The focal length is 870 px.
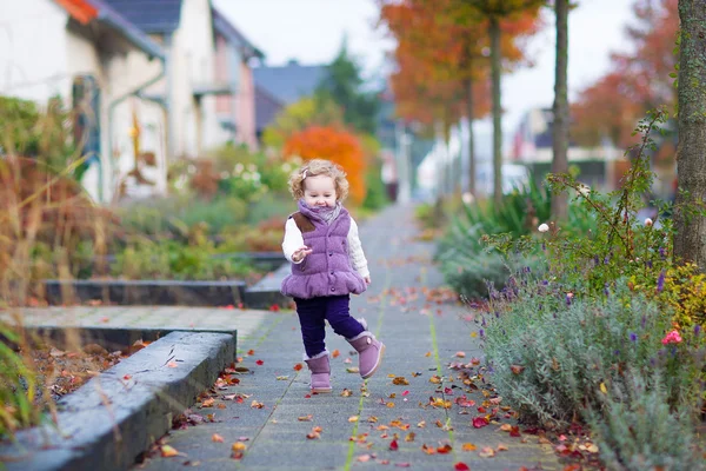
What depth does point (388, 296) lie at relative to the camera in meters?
8.85

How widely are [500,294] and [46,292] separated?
503cm

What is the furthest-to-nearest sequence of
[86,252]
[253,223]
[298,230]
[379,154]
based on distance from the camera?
1. [379,154]
2. [253,223]
3. [86,252]
4. [298,230]

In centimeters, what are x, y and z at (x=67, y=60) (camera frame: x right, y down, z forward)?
(-473, -289, 1448)

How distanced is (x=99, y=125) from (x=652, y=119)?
1014 cm

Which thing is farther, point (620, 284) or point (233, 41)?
point (233, 41)

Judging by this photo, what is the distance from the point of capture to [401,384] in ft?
16.2

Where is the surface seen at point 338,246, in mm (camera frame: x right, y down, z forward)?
(-81, 61, 4801)

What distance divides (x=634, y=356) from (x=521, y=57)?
15848 millimetres

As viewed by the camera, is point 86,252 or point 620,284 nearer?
point 620,284

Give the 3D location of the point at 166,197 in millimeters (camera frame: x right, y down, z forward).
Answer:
(-2851, -585, 13359)

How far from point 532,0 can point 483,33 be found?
5.67 metres

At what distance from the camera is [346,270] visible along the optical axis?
15.7ft

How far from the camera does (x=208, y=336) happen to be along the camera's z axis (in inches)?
206

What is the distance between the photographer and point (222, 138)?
30203 millimetres

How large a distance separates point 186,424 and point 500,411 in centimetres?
152

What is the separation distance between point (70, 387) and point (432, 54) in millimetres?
13486

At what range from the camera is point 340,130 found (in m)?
28.3

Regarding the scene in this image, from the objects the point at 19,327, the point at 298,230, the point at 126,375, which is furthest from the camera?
the point at 298,230

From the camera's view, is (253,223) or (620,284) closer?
(620,284)

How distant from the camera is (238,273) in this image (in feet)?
31.2

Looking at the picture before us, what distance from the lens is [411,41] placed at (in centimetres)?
1722

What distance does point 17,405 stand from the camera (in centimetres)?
342
